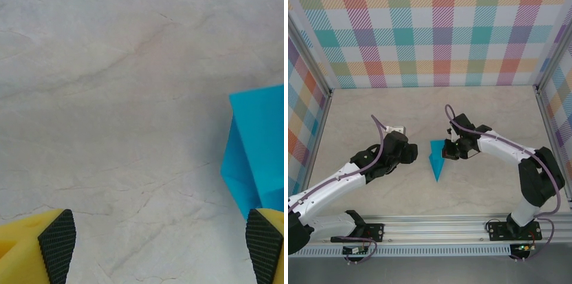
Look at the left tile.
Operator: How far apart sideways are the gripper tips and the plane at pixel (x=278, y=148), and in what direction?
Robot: 10.4 cm to the right.
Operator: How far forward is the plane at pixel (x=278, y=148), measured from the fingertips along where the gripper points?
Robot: Approx. 13.1 cm.
